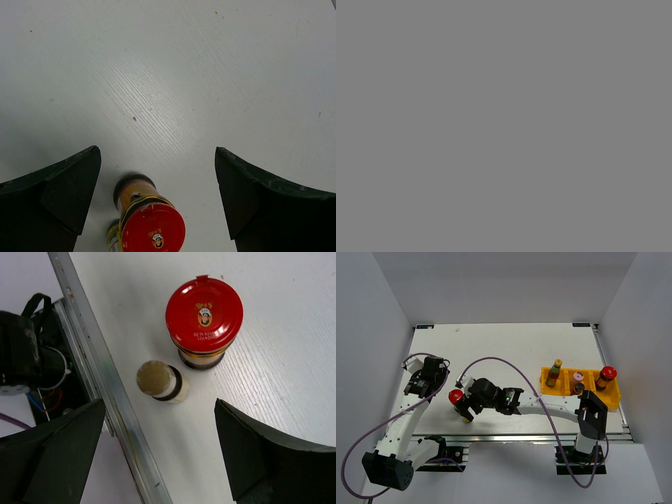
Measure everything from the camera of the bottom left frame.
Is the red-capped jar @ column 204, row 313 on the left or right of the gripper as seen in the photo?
right
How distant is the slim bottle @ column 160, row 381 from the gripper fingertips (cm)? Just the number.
1.7
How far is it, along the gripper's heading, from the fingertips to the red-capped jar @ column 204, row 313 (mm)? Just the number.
72
